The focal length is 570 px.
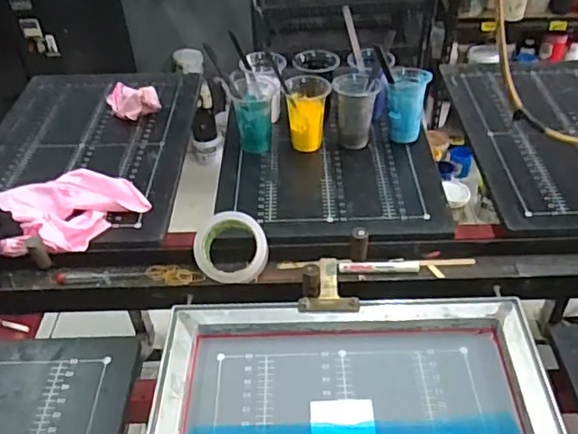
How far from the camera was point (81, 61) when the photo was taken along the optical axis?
2.178 m

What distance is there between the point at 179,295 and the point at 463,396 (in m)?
0.420

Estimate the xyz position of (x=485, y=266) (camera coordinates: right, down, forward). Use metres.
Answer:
(0.304, 0.078, 0.871)

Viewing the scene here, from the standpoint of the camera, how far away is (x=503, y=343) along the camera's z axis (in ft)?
2.348

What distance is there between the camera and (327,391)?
69.6cm

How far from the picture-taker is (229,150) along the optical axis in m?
1.137

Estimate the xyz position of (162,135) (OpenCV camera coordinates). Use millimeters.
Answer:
(-264, -167, 1216)

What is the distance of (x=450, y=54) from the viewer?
2.620m

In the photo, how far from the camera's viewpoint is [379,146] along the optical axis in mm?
1139

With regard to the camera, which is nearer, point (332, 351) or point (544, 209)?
point (332, 351)

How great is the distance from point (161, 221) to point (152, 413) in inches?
16.06

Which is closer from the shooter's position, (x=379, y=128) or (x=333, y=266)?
(x=333, y=266)

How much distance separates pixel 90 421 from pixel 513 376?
522 mm

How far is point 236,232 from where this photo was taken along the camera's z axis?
868mm

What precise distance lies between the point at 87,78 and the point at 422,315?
1.066 m

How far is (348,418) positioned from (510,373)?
0.687 feet

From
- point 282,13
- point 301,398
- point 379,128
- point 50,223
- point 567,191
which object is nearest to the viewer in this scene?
point 301,398

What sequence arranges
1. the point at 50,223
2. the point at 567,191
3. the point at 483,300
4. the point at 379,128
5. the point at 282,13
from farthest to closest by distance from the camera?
the point at 282,13, the point at 379,128, the point at 567,191, the point at 50,223, the point at 483,300

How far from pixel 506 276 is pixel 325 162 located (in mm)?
420

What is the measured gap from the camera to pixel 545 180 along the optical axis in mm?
1034

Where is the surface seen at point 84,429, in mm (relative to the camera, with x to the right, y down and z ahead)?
(-249, 258, 669)

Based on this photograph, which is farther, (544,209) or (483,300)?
(544,209)

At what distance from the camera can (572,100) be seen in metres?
1.296
